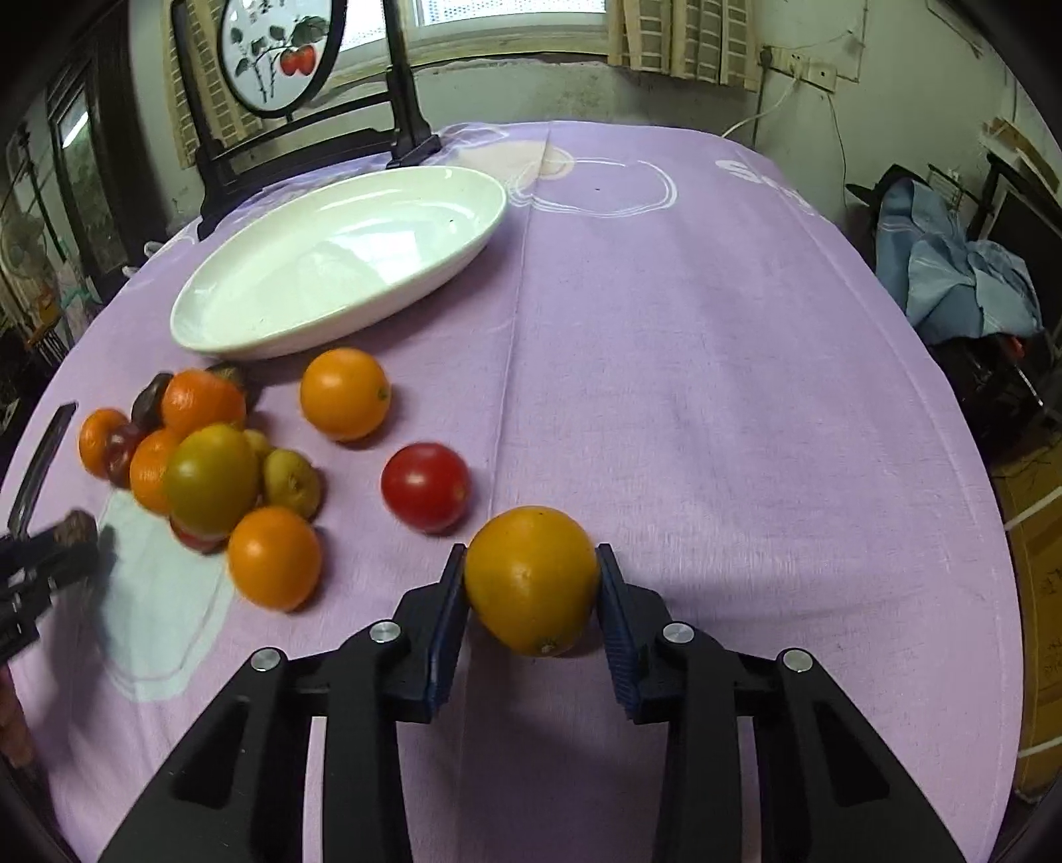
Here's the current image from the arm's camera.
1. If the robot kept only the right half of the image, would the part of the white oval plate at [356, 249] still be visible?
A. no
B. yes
A
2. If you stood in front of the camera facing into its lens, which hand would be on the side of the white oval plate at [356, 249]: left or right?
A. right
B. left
A
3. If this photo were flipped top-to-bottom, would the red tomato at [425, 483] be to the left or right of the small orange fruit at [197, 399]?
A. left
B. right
B
